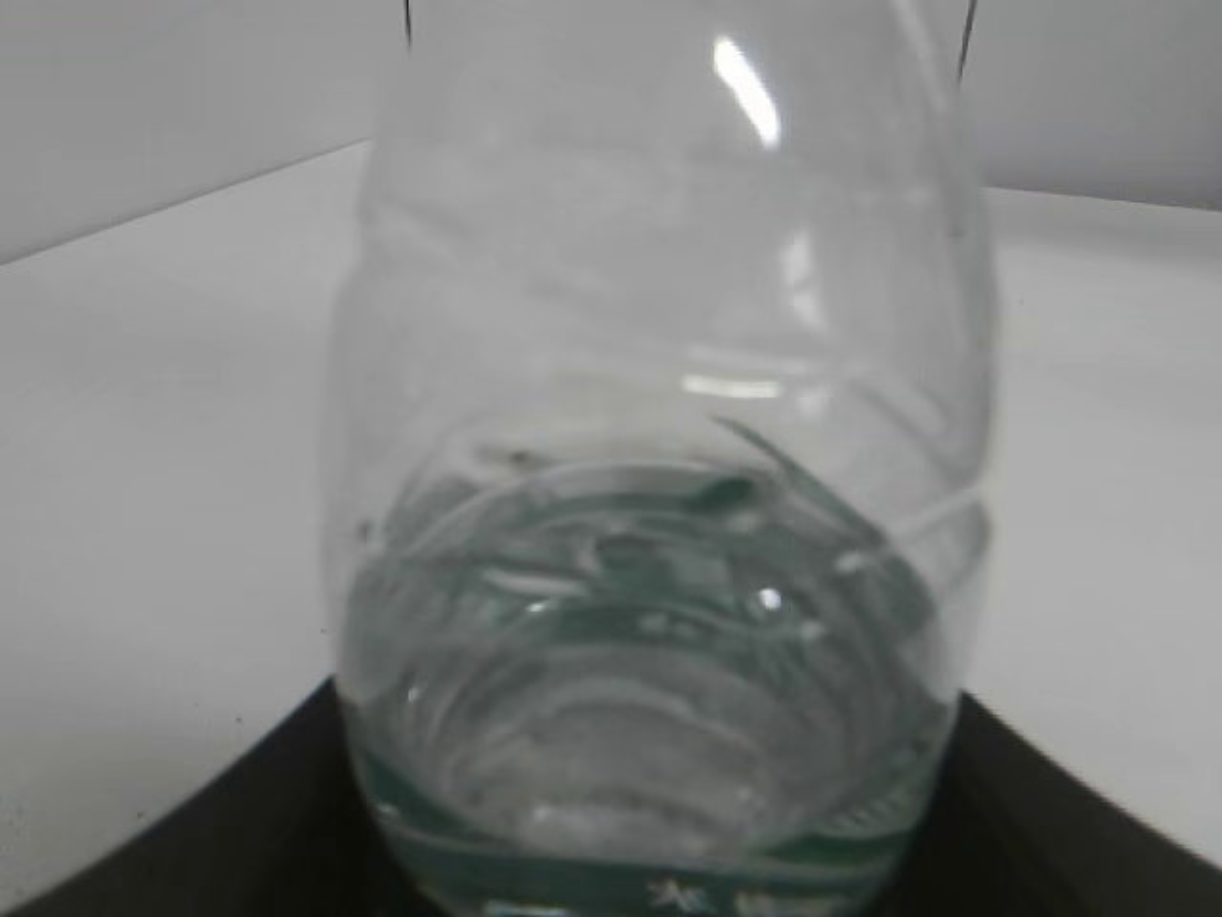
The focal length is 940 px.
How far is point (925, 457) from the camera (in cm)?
28.8
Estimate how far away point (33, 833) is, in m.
0.160
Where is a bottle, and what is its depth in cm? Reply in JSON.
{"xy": [659, 402], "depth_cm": 30.4}
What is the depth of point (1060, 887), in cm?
6.9
